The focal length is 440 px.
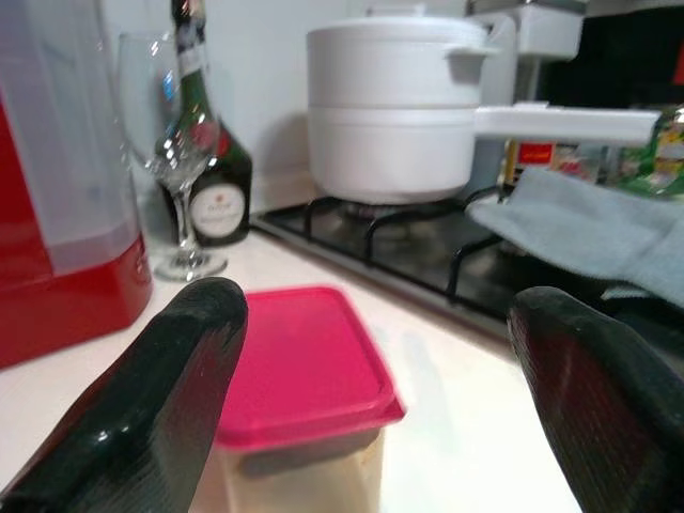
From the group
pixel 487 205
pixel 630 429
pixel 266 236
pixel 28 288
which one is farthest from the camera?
pixel 266 236

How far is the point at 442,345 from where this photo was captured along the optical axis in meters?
0.28

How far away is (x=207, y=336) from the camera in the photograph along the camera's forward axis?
7.4 centimetres

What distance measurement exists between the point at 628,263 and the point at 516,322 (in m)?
0.25

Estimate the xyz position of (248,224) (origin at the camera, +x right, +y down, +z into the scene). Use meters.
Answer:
(-0.104, -0.038, 0.480)

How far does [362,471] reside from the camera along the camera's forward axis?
6.00 inches

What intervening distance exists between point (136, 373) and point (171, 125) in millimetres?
367

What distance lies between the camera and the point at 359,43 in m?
0.38

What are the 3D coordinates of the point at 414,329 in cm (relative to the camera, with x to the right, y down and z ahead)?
(5.0, 4.9, 30.3)

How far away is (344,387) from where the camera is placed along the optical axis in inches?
5.70

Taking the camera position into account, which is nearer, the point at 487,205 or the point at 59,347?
the point at 59,347

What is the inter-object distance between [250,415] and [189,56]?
37.5 centimetres

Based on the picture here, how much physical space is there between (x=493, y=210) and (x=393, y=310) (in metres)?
0.13

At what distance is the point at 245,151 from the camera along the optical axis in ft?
1.50

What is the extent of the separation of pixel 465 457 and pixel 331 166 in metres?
0.31

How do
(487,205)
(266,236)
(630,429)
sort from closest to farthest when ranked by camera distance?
(630,429) < (487,205) < (266,236)

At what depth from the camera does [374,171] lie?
1.375 feet

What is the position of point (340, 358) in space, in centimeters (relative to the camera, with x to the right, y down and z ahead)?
(-0.1, 3.7, 16.0)

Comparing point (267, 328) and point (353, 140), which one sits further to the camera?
point (353, 140)

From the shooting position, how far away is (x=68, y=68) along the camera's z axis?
0.24m

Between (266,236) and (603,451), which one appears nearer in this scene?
(603,451)

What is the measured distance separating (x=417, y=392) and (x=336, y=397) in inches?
4.54

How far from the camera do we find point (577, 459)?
0.07 metres
